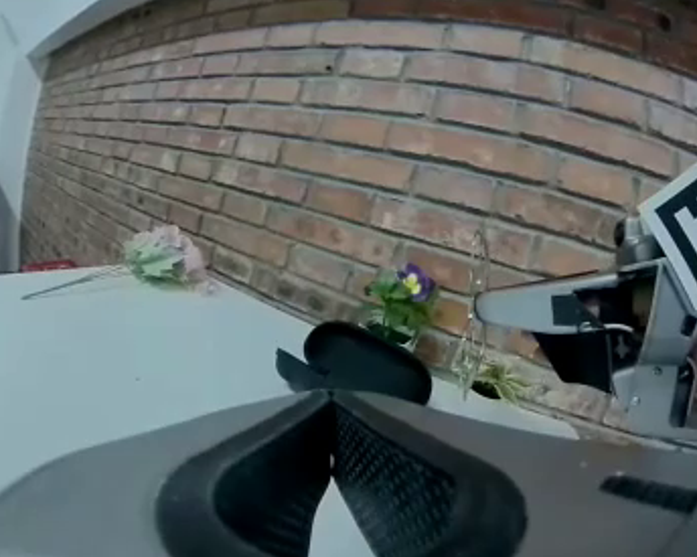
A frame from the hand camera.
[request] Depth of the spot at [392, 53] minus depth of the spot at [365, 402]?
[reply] About 309 mm further away.
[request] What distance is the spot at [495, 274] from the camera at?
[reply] Close to 406 mm.
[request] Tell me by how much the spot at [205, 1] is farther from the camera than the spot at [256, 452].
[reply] About 470 mm further away.
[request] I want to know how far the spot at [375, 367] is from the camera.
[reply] The spot at [375, 367] sits about 366 mm away.
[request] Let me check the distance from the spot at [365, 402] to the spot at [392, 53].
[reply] Estimated: 513 mm.
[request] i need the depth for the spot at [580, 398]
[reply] Roughly 378 mm.
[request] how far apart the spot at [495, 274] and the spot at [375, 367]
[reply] They're about 208 mm apart.
